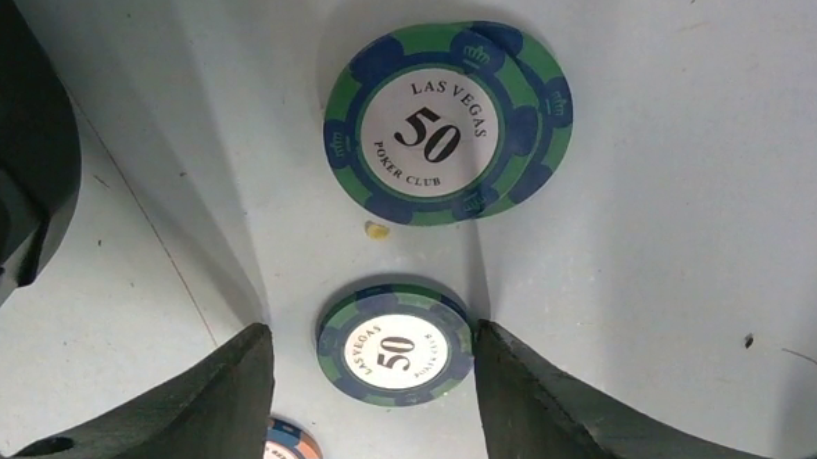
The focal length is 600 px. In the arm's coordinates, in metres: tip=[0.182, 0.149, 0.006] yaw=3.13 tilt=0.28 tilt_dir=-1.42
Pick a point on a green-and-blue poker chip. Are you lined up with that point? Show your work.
Green-and-blue poker chip: at (397, 329)
Spot straight below the gripper: (373, 337)
Gap right in the image ≈ 0.006 m
Gap up in the image ≈ 0.003 m
Image right, in the arm's axes = (cos(yaw), sin(yaw)) = (cos(3.13), sin(3.13)) = (-1.000, 0.012)
Image up, in the arm's axes = (-sin(yaw), cos(yaw)) = (-0.012, -1.000)
Move = gap right × image right + gap up × image up = 0.006 × (-1.000, 0.012) + 0.003 × (-0.012, -1.000) = (-0.006, -0.003) m
Target = tip + move = (0.182, 0.149) + (-0.006, -0.003) = (0.176, 0.146) m
Length of the move = √((-0.006)² + (-0.003)²) = 0.007 m
Lined up (within 0.02 m)? 0.007 < 0.02, so yes
